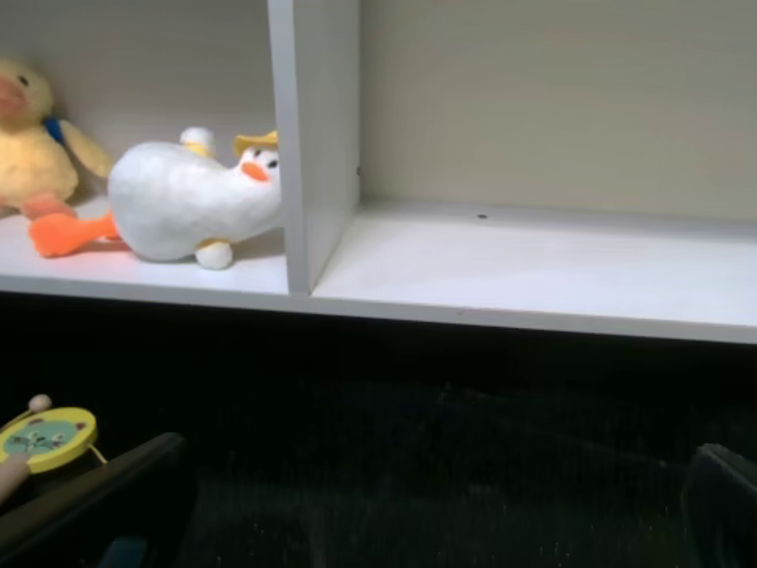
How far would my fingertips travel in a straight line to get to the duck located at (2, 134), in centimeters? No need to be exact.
45
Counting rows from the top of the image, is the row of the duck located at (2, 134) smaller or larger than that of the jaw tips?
smaller
